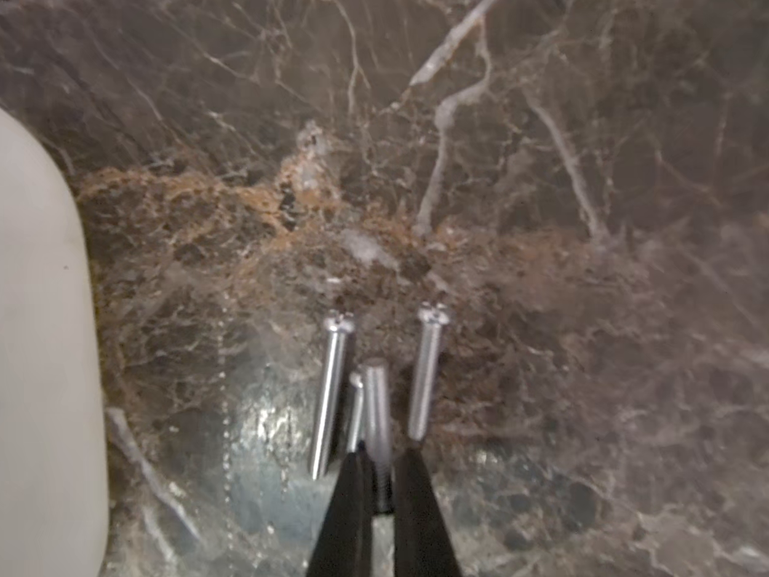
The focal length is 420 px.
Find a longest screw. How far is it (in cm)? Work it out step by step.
Position in the image: (339, 323)
Endpoints: (323, 474), (340, 314)
Span in pixels = √((340 − 323)² + (474 − 314)²) = 161 px
True span ≈ 4.1 cm
Distance = focal length × true span / span in pixels = 420 × 4.1 / 161 = 10.7 cm
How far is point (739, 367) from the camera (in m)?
0.106
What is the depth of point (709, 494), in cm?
10.9
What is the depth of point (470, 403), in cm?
11.0
